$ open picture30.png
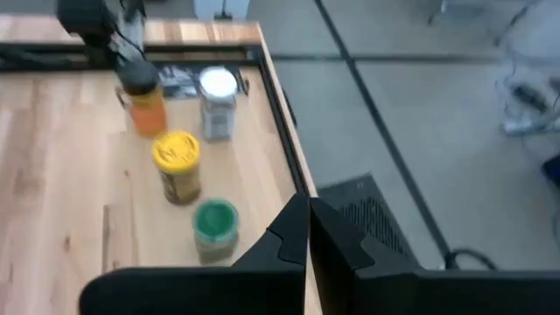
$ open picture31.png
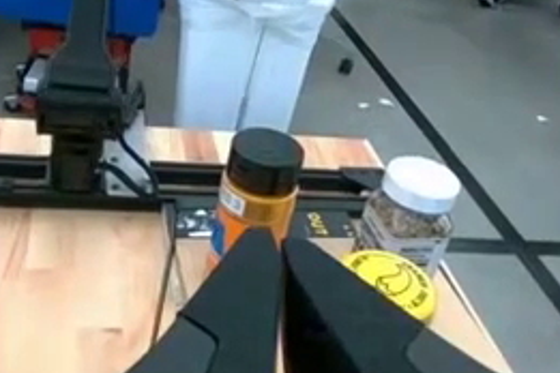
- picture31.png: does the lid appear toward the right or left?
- right
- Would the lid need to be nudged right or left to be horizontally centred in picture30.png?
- right
